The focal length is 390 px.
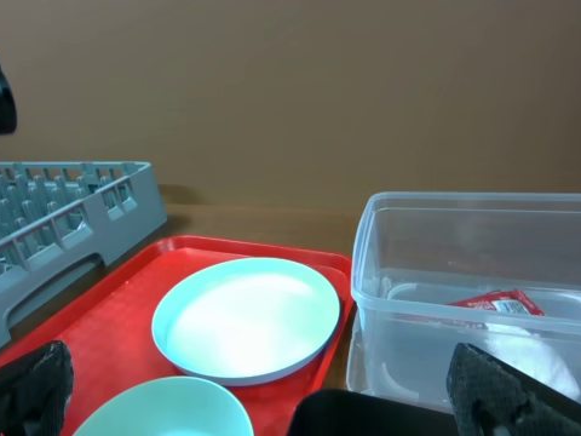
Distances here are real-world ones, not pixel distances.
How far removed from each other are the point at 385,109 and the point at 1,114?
0.447 meters

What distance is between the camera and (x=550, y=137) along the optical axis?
20.18 inches

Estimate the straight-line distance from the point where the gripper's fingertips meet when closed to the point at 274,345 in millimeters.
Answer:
278

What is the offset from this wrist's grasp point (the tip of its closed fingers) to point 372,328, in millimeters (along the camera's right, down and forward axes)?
(62, 40, 173)

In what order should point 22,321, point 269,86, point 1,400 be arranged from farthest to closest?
point 269,86 → point 22,321 → point 1,400

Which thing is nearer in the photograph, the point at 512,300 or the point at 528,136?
the point at 512,300

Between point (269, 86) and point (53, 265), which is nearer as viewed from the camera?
point (53, 265)

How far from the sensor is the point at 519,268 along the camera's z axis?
39.7cm

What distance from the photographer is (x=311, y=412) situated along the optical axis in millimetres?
255

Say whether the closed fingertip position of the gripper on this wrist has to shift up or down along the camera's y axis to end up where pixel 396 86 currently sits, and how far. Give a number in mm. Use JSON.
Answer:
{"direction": "up", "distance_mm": 210}

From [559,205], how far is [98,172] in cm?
62.2

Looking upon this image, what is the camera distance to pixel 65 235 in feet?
1.531

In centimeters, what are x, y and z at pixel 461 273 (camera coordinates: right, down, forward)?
(17.5, 5.6, 41.6)

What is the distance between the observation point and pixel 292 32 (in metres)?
0.538

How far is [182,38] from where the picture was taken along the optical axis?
582 millimetres

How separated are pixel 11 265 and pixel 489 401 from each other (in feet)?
1.546

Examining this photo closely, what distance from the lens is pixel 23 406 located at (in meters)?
0.072

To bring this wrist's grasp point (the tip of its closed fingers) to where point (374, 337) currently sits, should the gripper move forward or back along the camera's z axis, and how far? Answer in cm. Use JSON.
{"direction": "forward", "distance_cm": 17.9}

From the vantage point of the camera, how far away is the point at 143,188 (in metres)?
0.568

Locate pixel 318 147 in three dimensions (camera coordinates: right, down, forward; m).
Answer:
(0.042, -0.107, 0.599)

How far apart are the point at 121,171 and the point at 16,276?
0.257 meters

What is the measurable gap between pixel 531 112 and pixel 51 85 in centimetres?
76.5

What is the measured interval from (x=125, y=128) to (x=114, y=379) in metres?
0.479

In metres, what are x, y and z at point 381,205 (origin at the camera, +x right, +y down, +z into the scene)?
(0.089, -0.013, 0.395)

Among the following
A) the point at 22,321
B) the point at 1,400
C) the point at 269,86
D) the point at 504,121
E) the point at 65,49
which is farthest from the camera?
the point at 65,49

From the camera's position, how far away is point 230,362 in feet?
1.123

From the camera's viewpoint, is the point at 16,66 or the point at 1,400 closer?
the point at 1,400
